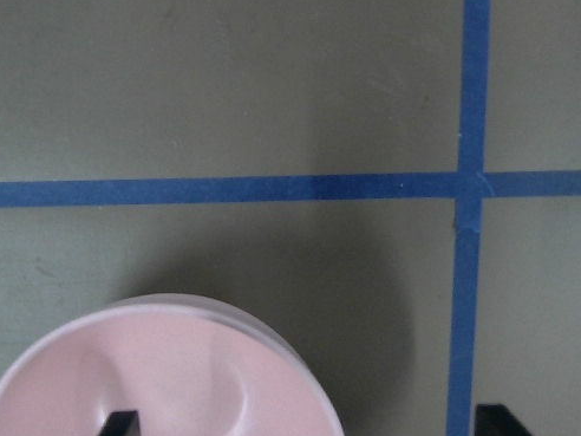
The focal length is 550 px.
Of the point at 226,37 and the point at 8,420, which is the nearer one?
the point at 8,420

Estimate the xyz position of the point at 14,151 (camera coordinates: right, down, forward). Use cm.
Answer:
(-10.6, -2.5, 20.5)

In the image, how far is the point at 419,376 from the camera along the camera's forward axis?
229 mm

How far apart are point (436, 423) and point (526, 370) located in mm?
43

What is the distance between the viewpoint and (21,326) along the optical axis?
21.8 cm

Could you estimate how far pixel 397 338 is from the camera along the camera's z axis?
226mm

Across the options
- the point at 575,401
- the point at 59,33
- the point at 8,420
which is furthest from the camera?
the point at 575,401

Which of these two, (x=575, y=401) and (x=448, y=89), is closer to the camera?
(x=448, y=89)

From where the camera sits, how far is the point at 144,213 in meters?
0.212

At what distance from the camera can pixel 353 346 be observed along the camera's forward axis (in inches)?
8.89

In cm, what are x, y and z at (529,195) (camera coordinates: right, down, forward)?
(9.3, -0.9, 21.8)

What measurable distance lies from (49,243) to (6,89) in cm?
6.1

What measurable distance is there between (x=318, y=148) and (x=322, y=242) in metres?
0.037

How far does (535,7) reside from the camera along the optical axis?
8.12 inches

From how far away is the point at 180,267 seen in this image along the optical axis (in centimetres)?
21.7

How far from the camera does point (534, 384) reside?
232mm

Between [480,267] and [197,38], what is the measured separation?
14.1cm

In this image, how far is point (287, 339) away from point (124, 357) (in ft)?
0.215

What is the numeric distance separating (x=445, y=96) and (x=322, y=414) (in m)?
0.124

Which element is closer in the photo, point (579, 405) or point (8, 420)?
point (8, 420)

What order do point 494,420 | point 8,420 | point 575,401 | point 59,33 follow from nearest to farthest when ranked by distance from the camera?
point 494,420 → point 8,420 → point 59,33 → point 575,401

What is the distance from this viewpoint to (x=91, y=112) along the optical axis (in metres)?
0.204

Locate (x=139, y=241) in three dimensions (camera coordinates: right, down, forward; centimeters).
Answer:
(-5.9, 0.9, 21.4)
